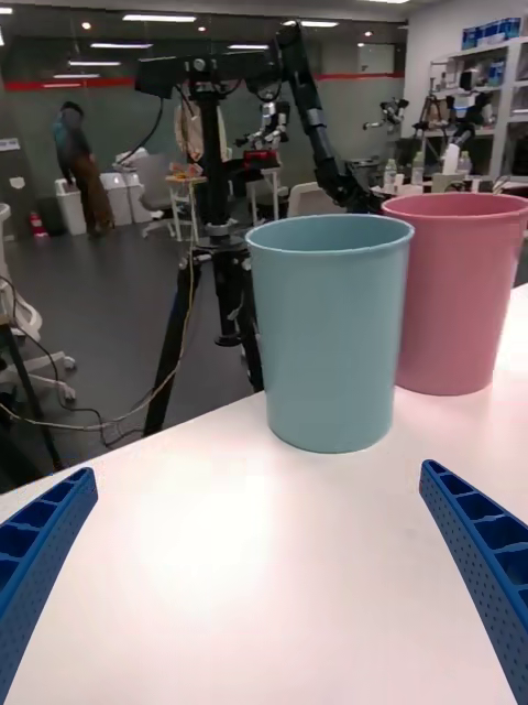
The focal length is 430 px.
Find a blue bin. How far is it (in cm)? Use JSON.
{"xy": [329, 312], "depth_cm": 38.4}
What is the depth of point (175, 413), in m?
2.04
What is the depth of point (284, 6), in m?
6.20
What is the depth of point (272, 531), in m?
0.38
